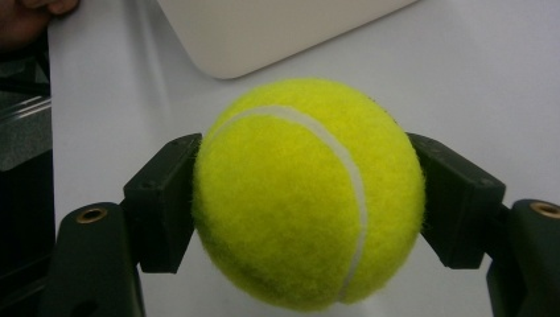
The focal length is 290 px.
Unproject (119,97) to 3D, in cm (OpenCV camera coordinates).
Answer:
(-14.1, -5.5, 25.2)

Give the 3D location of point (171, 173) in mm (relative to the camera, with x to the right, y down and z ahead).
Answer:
(-29, 4, 76)

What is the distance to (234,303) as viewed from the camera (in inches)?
6.72

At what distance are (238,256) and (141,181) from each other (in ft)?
0.103

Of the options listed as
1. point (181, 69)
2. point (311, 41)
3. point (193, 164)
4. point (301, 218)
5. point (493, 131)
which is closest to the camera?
point (301, 218)

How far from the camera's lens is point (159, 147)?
0.737 ft

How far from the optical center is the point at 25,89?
44.08 inches

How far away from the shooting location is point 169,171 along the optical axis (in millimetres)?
78

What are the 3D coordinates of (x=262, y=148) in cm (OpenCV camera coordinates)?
(-0.4, -0.3, 7.2)

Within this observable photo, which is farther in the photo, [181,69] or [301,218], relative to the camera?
[181,69]

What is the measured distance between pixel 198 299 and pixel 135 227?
122mm

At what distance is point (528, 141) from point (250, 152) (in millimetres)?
213

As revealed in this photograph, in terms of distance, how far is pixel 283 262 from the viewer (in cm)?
7.1

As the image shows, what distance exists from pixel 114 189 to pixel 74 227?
0.166m

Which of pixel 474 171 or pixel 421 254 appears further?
pixel 421 254

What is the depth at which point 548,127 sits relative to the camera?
195 millimetres

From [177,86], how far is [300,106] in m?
0.204

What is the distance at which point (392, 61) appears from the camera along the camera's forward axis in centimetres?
23.4

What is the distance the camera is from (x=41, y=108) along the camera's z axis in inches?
45.88

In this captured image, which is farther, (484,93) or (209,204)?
(484,93)

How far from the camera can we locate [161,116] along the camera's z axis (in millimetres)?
237

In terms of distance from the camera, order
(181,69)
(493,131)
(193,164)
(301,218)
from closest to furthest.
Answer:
(301,218) → (193,164) → (493,131) → (181,69)

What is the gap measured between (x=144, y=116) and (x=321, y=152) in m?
0.213
